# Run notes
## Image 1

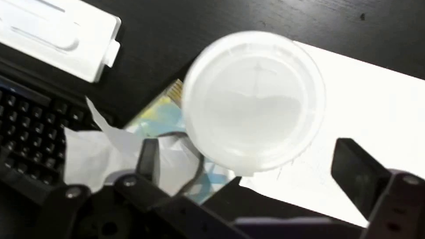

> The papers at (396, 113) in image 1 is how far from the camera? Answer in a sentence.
Along the camera's viewing axis, the papers at (396, 113) in image 1 is 45.1 centimetres out.
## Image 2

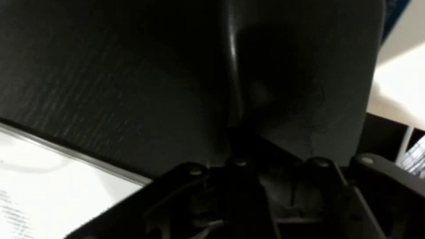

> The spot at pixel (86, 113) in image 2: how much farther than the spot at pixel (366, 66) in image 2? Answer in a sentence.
Taking the spot at pixel (366, 66) in image 2 as the reference, the spot at pixel (86, 113) in image 2 is farther away by 2.7 centimetres.
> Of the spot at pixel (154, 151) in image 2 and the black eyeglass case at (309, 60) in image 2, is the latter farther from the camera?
no
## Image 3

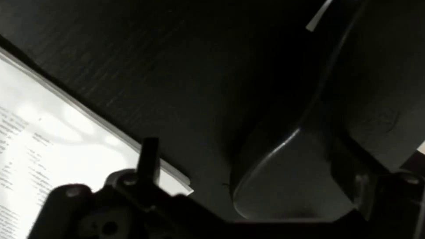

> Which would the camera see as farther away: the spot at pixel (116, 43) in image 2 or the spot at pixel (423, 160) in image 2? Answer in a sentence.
When the spot at pixel (116, 43) in image 2 and the spot at pixel (423, 160) in image 2 are compared by camera distance, the farther is the spot at pixel (423, 160) in image 2.
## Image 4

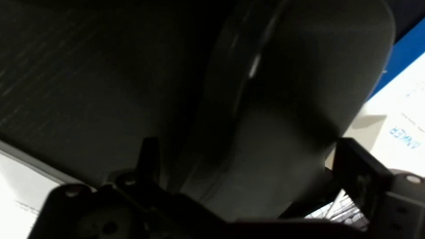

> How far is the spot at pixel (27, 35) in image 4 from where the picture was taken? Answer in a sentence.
The spot at pixel (27, 35) in image 4 sits 13.2 centimetres from the camera.
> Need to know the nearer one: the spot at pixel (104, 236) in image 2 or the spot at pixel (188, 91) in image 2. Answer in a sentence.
Comparing how far the spot at pixel (104, 236) in image 2 and the spot at pixel (188, 91) in image 2 are from the camera, the nearer is the spot at pixel (104, 236) in image 2.
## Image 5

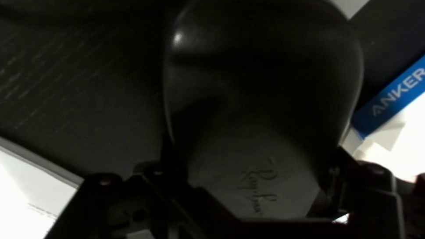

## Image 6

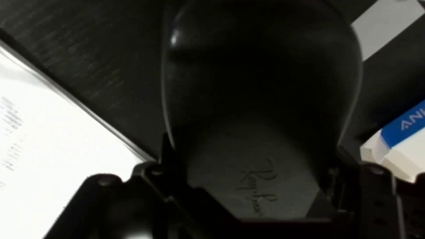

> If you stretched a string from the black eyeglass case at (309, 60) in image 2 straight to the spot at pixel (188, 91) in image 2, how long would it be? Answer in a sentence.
In the real scene, the black eyeglass case at (309, 60) in image 2 and the spot at pixel (188, 91) in image 2 are separated by 7.4 centimetres, point to point.
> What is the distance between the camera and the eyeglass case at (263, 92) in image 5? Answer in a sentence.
The eyeglass case at (263, 92) in image 5 is at a depth of 12.6 centimetres.
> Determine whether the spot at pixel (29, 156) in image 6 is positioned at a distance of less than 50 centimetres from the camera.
yes
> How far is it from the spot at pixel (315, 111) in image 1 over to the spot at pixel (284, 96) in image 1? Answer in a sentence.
distance from the spot at pixel (315, 111) in image 1 to the spot at pixel (284, 96) in image 1 is roughly 2.7 centimetres
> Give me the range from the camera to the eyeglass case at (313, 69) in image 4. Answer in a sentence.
The camera sees the eyeglass case at (313, 69) in image 4 at a depth of 13.2 centimetres.
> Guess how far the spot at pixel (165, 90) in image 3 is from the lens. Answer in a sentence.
From where the picture was taken, the spot at pixel (165, 90) in image 3 is about 19.0 centimetres away.
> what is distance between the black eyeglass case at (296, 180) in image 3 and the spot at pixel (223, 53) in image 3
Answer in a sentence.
The distance separating the black eyeglass case at (296, 180) in image 3 and the spot at pixel (223, 53) in image 3 is roughly 8.2 centimetres.
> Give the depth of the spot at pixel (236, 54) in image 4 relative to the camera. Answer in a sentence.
Seen from the camera, the spot at pixel (236, 54) in image 4 lies at a depth of 12.5 centimetres.
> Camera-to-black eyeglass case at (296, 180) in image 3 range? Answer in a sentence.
The camera is separated from the black eyeglass case at (296, 180) in image 3 by 18.3 centimetres.
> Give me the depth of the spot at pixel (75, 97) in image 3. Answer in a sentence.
The camera sees the spot at pixel (75, 97) in image 3 at a depth of 18.5 centimetres.
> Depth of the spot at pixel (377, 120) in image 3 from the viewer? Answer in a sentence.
The spot at pixel (377, 120) in image 3 is at a depth of 16.5 centimetres.
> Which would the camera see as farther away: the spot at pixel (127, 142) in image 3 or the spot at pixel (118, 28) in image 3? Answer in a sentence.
Of the spot at pixel (127, 142) in image 3 and the spot at pixel (118, 28) in image 3, the more distant from the viewpoint is the spot at pixel (127, 142) in image 3.
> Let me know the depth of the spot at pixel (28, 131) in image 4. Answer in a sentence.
Measured from the camera, the spot at pixel (28, 131) in image 4 is 16.2 centimetres away.
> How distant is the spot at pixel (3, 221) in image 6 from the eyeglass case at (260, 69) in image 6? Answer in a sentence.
The distance separating the eyeglass case at (260, 69) in image 6 and the spot at pixel (3, 221) in image 6 is roughly 27.3 centimetres.
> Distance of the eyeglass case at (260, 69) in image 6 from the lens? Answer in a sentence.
The eyeglass case at (260, 69) in image 6 is at a depth of 12.3 centimetres.
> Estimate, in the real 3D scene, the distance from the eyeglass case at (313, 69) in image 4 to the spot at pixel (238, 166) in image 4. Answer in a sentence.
Taking depth into account, the eyeglass case at (313, 69) in image 4 and the spot at pixel (238, 166) in image 4 are 5.3 centimetres apart.
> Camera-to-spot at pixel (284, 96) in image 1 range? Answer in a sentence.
The depth of the spot at pixel (284, 96) in image 1 is 24.2 centimetres.
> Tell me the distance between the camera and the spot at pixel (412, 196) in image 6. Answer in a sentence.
In camera coordinates, the spot at pixel (412, 196) in image 6 has a depth of 12.2 centimetres.
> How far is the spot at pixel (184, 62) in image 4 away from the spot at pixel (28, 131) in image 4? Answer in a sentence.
From the spot at pixel (184, 62) in image 4 to the spot at pixel (28, 131) in image 4 it is 8.9 centimetres.
